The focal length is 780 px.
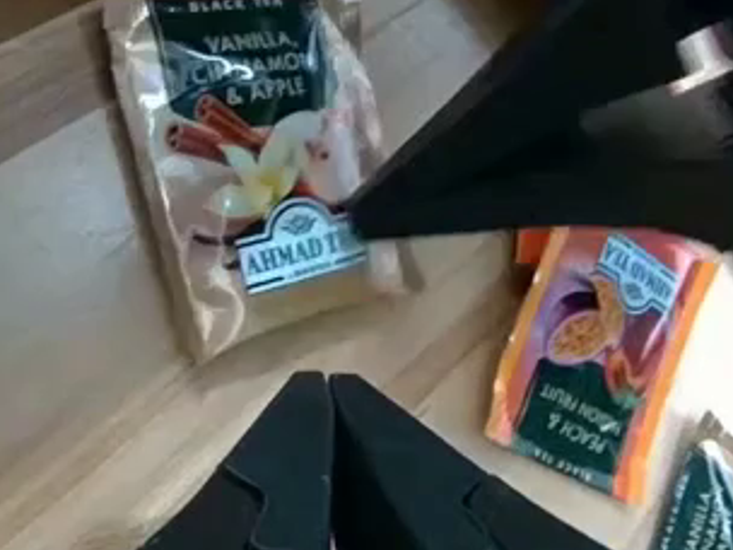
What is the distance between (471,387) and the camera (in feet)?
0.672

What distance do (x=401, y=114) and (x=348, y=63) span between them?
1.9cm

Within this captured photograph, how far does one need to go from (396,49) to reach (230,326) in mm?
86

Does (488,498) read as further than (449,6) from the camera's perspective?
No

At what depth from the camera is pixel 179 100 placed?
0.160 m

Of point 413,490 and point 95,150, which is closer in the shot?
point 413,490

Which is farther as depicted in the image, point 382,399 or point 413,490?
point 382,399

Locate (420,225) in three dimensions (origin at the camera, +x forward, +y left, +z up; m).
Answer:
(0.170, -0.011, 0.011)

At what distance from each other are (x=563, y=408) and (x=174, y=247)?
0.116 m

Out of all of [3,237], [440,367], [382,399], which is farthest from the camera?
[440,367]

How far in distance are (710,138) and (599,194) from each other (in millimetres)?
21

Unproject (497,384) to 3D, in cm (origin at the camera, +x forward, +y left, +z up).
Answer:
(20.5, -3.3, -2.8)

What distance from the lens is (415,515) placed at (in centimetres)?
6.8

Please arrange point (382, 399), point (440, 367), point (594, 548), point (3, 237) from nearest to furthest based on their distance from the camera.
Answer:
point (594, 548), point (382, 399), point (3, 237), point (440, 367)

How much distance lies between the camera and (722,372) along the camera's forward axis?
0.267 metres

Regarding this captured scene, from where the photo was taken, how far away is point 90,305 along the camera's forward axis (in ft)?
0.487

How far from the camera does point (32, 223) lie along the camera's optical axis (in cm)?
14.3

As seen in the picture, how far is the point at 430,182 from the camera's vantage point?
16.5 cm

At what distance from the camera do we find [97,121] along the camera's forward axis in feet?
0.503

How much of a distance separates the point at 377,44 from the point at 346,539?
0.461 ft

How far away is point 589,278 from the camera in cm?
21.8

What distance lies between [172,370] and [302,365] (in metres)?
0.031

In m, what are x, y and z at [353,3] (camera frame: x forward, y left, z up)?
(0.195, 0.004, 0.067)
